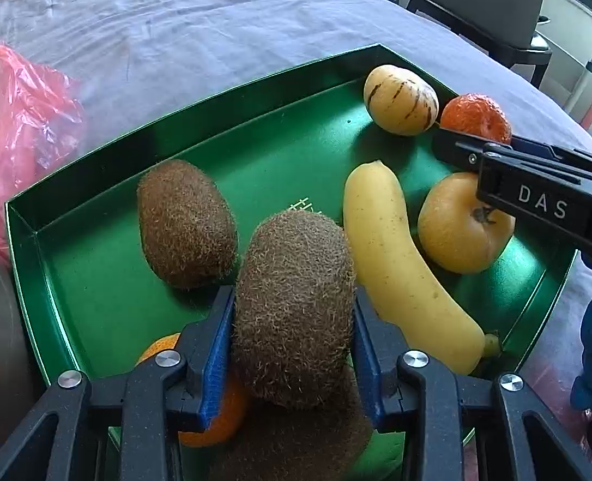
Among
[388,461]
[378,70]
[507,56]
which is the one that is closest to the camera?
[388,461]

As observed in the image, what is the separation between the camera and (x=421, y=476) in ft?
0.14

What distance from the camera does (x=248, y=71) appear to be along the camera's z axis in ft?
0.79

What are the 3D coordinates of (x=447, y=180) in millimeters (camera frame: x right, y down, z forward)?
(75, -28, 151)

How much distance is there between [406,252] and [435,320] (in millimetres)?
32

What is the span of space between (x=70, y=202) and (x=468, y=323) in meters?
0.21

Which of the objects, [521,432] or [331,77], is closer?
[521,432]

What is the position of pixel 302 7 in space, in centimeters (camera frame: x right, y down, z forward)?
(1.0, -28.0, 33.4)

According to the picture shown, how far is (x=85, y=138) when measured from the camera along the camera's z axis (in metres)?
0.19

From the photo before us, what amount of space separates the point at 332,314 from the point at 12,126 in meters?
0.20

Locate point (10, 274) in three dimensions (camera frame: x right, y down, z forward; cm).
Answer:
(-13.5, 2.0, 11.5)

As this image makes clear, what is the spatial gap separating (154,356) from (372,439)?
0.10 m

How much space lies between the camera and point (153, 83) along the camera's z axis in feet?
0.74

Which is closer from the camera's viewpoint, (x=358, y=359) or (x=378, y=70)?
(x=358, y=359)

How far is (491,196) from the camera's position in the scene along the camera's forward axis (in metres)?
0.11

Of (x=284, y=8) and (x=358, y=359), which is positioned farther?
(x=284, y=8)

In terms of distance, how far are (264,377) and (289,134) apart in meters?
0.16

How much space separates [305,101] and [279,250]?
0.544 feet

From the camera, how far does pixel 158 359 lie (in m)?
0.08

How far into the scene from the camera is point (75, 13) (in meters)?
0.32

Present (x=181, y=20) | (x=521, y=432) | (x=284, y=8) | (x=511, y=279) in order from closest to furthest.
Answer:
(x=521, y=432) < (x=511, y=279) < (x=181, y=20) < (x=284, y=8)

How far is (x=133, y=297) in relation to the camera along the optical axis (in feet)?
0.48

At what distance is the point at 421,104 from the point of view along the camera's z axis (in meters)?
0.19
